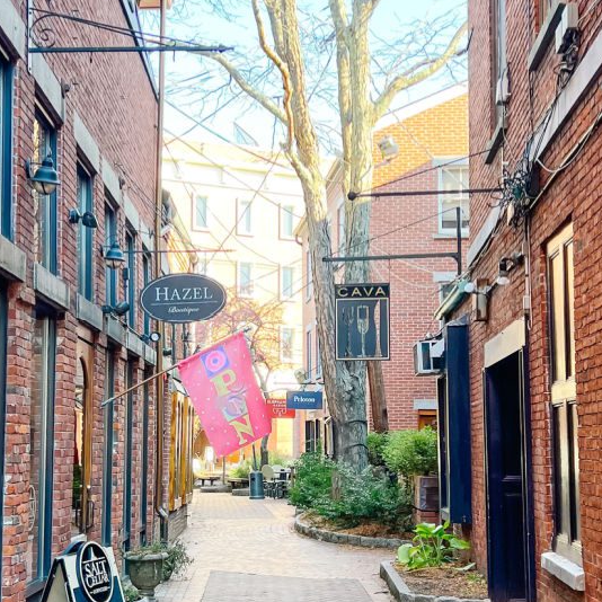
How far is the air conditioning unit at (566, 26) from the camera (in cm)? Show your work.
Endpoints: (567, 2), (566, 55)
True size ~ 32.5 cm
Size in the image = sqrt((567 - 566)**2 + (55 - 2)**2) = 53 px
Focal length ~ 1110 px
Depth = focal length * true size / size in the image = 1110 * 32.5 / 53 = 680.7 cm
